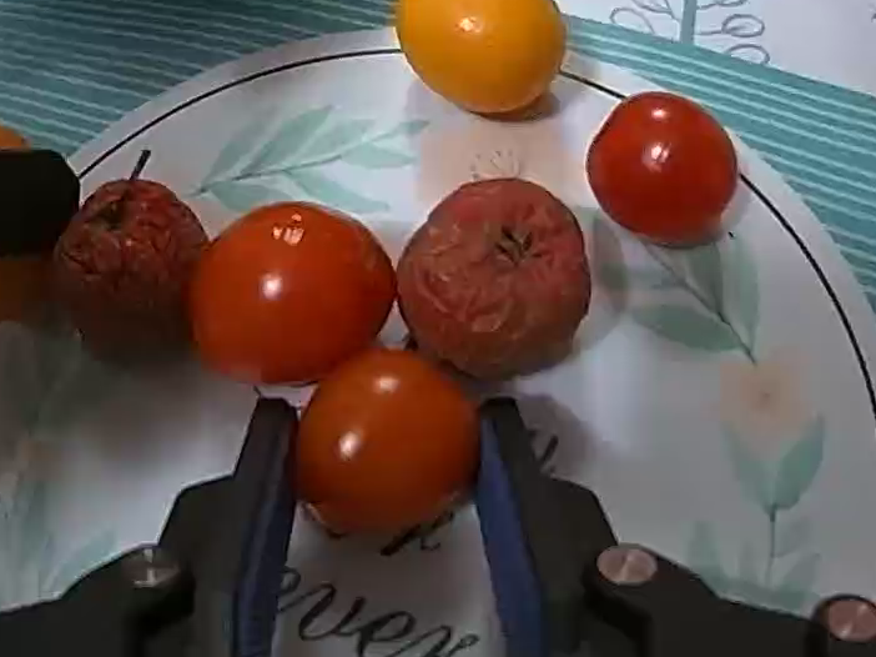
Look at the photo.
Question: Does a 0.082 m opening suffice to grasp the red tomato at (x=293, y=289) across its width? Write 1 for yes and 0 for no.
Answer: 1

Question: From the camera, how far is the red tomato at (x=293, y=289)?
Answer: 4.4 in.

